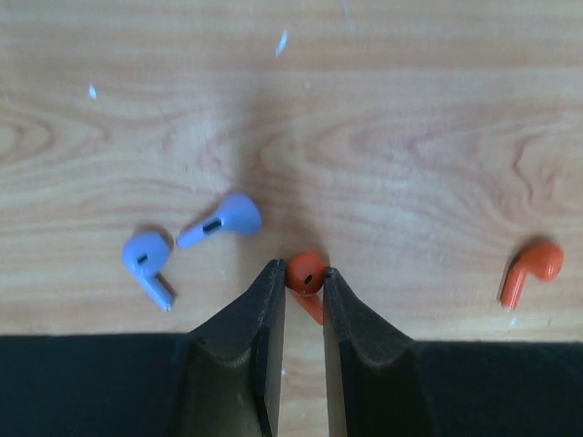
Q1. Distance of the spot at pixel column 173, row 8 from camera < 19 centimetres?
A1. yes

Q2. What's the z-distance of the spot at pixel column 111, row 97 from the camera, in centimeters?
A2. approximately 12.8 centimetres

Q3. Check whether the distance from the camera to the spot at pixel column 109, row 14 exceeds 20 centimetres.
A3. no

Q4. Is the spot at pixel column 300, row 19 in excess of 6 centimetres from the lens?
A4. yes

